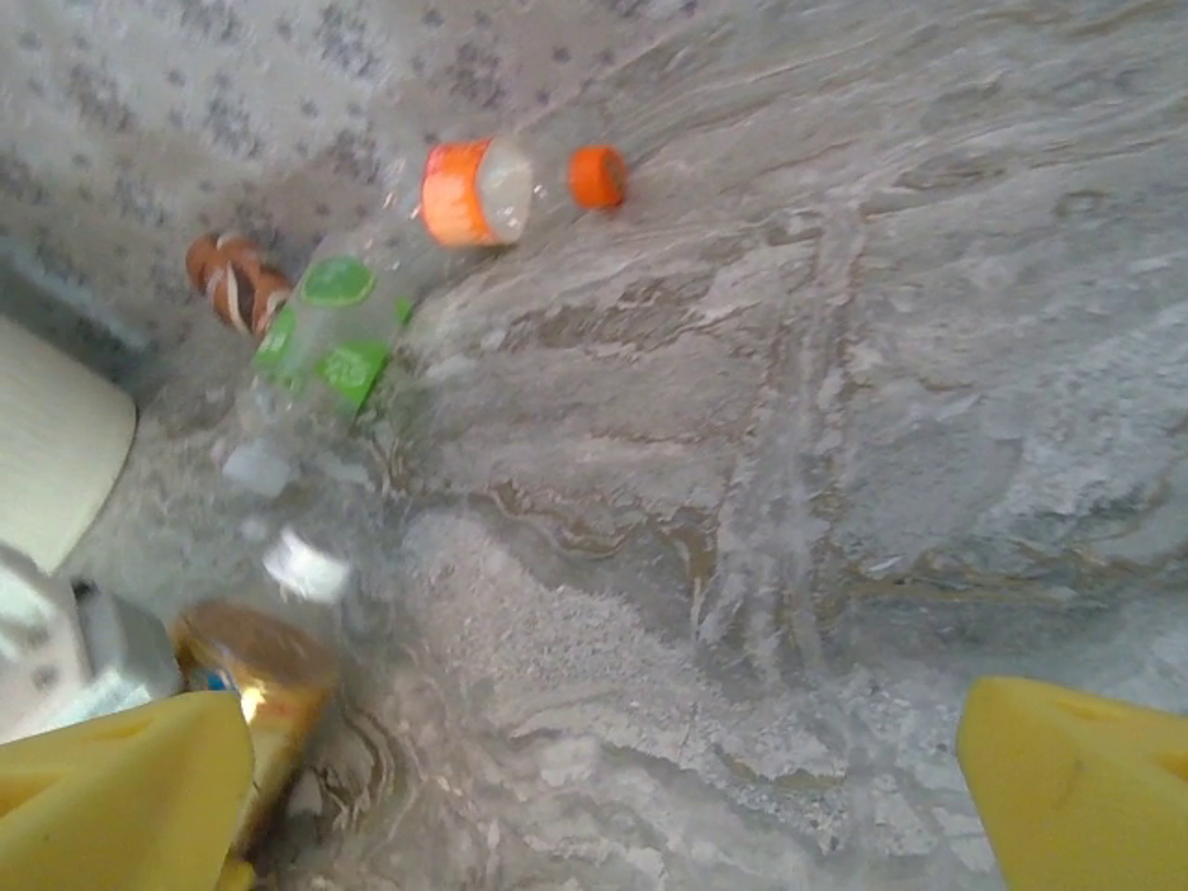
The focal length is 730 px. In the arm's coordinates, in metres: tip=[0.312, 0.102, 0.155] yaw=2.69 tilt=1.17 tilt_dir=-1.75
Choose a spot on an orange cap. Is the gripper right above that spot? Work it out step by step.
Orange cap: at (596, 166)
Going straight down, the gripper lands at: (889, 851)
Error right in the picture ≈ -0.058 m
Error up in the picture ≈ 0.307 m
Picture right, in the arm's axes = (cos(yaw), sin(yaw)) = (cos(2.69), sin(2.69)) = (-0.900, 0.436)
Picture up, in the arm's axes = (-sin(yaw), cos(yaw)) = (-0.436, -0.900)
Move = error right * picture right + error up * picture up = -0.058 * (-0.900, 0.436) + 0.307 * (-0.436, -0.900) = (-0.082, -0.302) m
Goal = tip + move = (0.312, 0.102) + (-0.082, -0.302) = (0.230, -0.200) m
Distance to move = sqrt((-0.082)^2 + (-0.302)^2) = 0.313 m
Lined up (within 0.02 m)? 0.313 >= 0.02, so no
